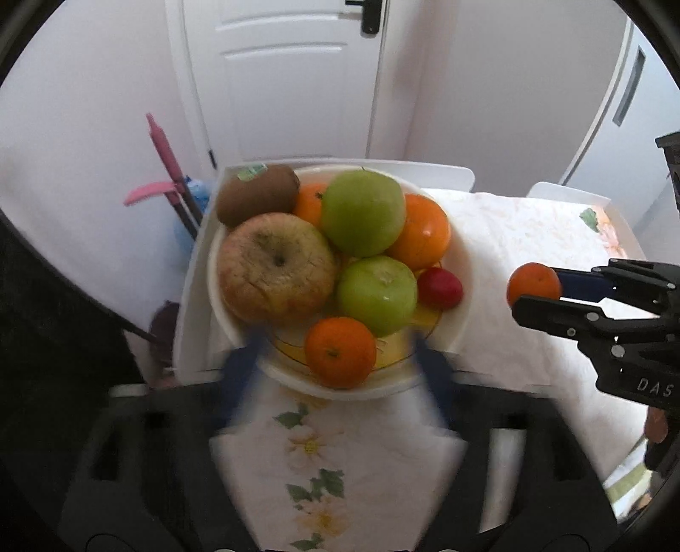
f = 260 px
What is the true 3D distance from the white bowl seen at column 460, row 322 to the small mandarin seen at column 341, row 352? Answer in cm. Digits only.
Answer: 9.0
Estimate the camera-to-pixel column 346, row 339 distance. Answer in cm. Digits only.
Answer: 12.2
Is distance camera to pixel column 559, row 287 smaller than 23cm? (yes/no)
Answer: yes
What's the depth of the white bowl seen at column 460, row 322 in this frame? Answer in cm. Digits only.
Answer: 15.9
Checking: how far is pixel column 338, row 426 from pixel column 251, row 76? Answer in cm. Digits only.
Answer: 110.8
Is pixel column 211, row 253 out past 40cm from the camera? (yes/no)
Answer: no
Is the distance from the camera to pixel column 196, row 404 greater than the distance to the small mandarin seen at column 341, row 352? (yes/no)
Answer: no
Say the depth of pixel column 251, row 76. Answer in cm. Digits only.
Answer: 79.8
